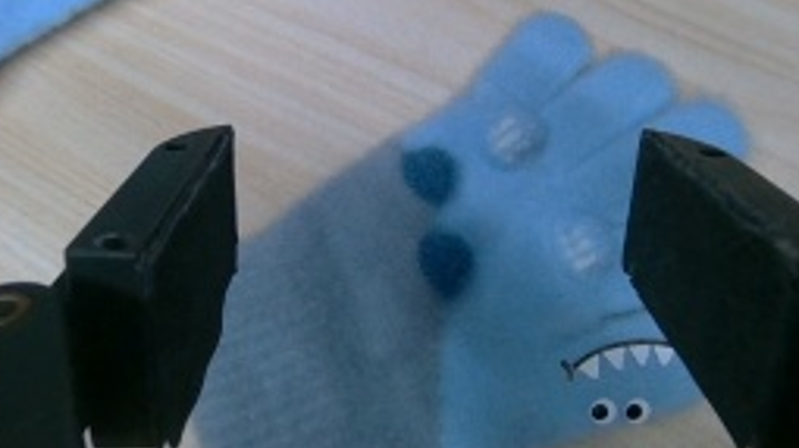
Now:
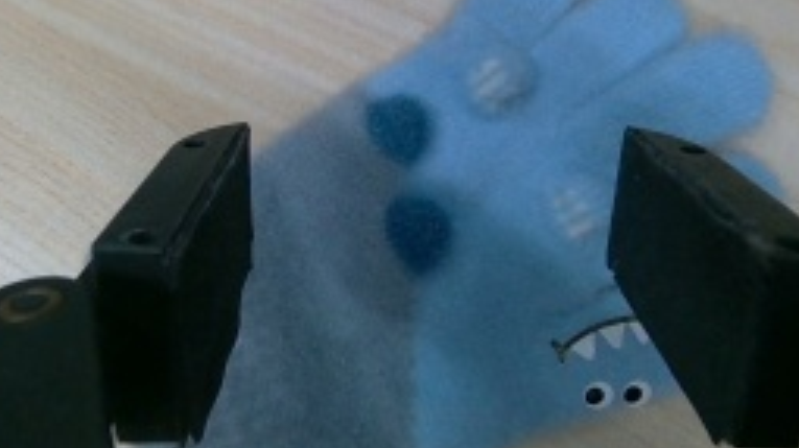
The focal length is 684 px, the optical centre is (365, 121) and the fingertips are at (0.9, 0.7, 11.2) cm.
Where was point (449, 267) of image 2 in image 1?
[472, 294]
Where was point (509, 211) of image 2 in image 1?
[524, 247]
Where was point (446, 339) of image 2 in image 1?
[469, 358]
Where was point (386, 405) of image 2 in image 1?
[417, 415]
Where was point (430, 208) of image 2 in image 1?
[456, 241]
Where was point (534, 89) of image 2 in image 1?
[544, 143]
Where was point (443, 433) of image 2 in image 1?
[467, 441]
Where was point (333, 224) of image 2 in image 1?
[372, 255]
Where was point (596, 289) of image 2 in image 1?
[600, 317]
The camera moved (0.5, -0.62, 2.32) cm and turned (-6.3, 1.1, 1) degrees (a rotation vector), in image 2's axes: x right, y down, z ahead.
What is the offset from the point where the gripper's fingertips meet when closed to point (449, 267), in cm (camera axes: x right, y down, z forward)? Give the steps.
Same point in image 1: (472, 294)
Lens distortion: small
Corrected for the turn = (472, 294) rotated by (6.3, -1.1, -1) degrees = (459, 214)
Shift in y = 214 - 267 = -53 px
Pixels from centre = 214 - 121 = 93 px
Depth = (focal length * move down - pixels from centre * move ahead) / shift = (684 * (-0.62) - 93 * 2.32) / (-53) = (-424.08 - 215.76) / (-53) = -639.84 / (-53) = 12.1 cm
Right of the camera = (x - centre x) * depth / focal length = (449 - 365) * 12.1 / 684 = 1.5 cm
Down from the camera = (y - centre y) * depth / focal length = (267 - 121) * 12.1 / 684 = 2.6 cm
Offset = (right, down, depth) - fingertips = (1.5, 2.6, 12.1) - (0.9, 0.7, 11.2) = (0.6, 1.9, 0.9) cm
Between the fingers? no
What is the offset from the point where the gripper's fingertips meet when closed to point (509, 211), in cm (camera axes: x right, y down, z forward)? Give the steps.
Same point in image 1: (524, 247)
Lens distortion: small
Corrected for the turn = (524, 247) rotated by (6.3, -1.1, -1) degrees = (510, 167)
Shift in y = 167 - 211 = -44 px
Pixels from centre = 167 - 121 = 46 px
Depth = (focal length * move down - pixels from centre * move ahead) / shift = (684 * (-0.62) - 46 * 2.32) / (-44) = (-424.08 - 106.72) / (-44) = -530.8 / (-44) = 12.1 cm
Right of the camera = (x - centre x) * depth / focal length = (509 - 365) * 12.1 / 684 = 2.5 cm
Down from the camera = (y - centre y) * depth / focal length = (211 - 121) * 12.1 / 684 = 1.6 cm
Offset = (right, down, depth) - fingertips = (2.5, 1.6, 12.1) - (0.9, 0.7, 11.2) = (1.6, 0.9, 0.9) cm
Between the fingers? maybe
